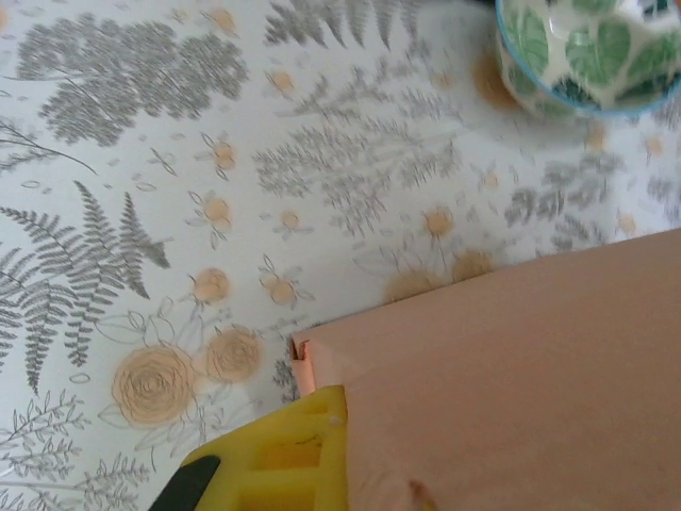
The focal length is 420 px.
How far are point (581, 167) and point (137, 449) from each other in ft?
1.046

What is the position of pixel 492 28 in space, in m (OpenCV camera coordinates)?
(0.108, -0.167, 0.301)

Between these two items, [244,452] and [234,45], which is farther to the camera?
[234,45]

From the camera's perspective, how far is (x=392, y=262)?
0.246m

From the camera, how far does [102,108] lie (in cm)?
24.2

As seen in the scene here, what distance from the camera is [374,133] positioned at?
0.265 m

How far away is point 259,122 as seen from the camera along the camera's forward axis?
25.5cm

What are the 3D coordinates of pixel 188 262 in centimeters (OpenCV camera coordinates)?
(-8.6, 0.3, 22.9)

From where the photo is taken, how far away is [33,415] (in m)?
0.201

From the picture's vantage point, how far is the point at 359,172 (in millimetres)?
257

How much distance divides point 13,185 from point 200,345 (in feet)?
0.445

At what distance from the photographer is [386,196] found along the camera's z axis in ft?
0.841

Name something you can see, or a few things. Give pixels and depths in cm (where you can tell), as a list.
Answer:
- leaf-patterned bowl (591, 48): 28.8 cm
- box panel (521, 373)

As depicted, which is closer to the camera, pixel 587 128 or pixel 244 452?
pixel 244 452

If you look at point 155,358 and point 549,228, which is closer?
point 155,358

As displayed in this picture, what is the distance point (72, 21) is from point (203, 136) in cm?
11.0

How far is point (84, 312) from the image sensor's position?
0.705ft

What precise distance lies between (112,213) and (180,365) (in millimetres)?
93
